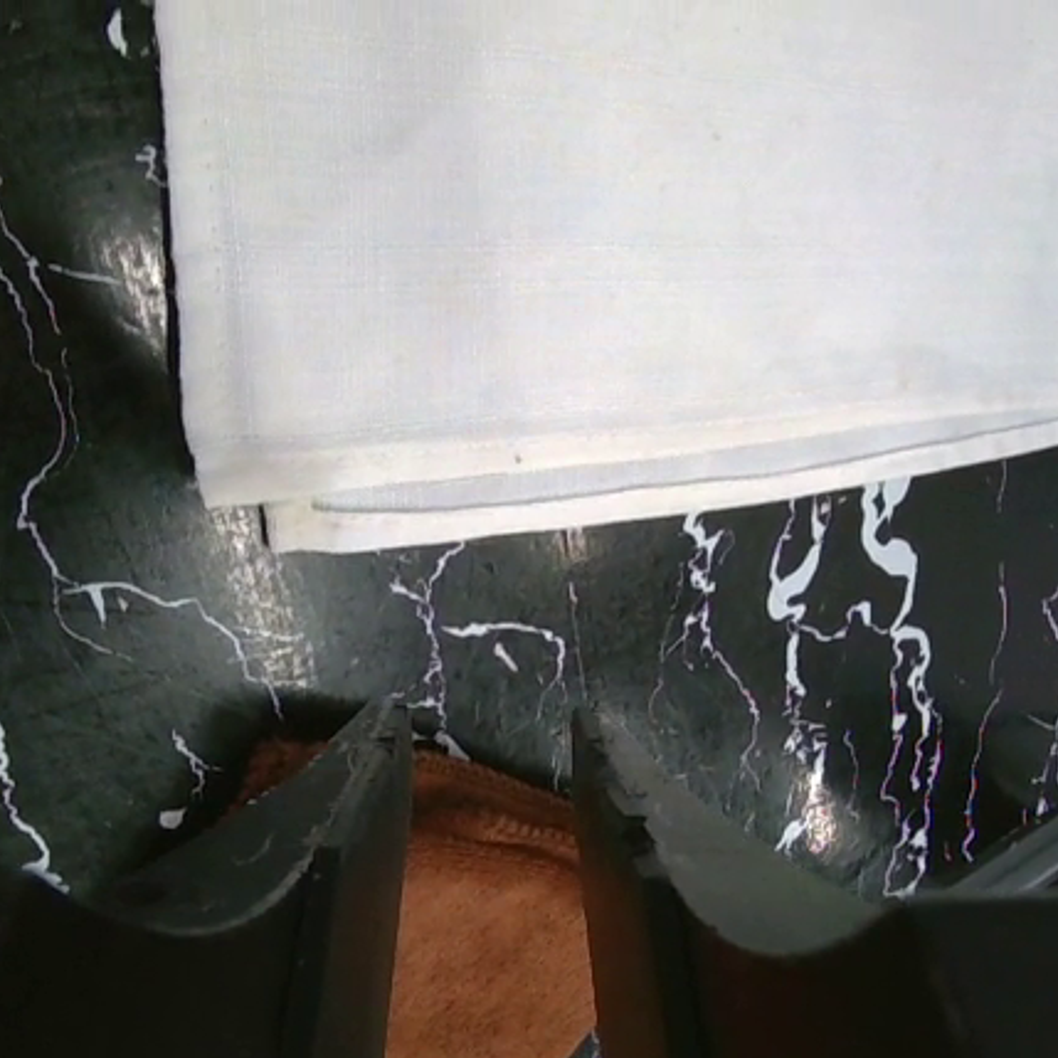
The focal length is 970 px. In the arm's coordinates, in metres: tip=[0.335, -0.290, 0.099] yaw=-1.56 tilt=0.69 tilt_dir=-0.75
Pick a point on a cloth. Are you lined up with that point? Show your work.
Cloth: at (531, 265)
Spot straight below the gripper: (315, 560)
Offset right in the image ~ 0.053 m
Offset up in the image ~ 0.063 m
Image right, in the arm's axes = (cos(yaw), sin(yaw)) = (cos(-1.56), sin(-1.56)) = (0.011, -1.000)
Image up, in the arm's axes = (-sin(yaw), cos(yaw)) = (1.000, 0.011)
Move = offset right * image right + offset up * image up = 0.053 * (0.011, -1.000) + 0.063 * (1.000, 0.011) = (0.064, -0.052) m
Target = tip + move = (0.335, -0.290) + (0.064, -0.052) = (0.399, -0.342) m
Distance to move = sqrt(0.064**2 + (-0.052)**2) = 0.082 m
Lined up (within 0.02 m)? 0.082 >= 0.02, so no
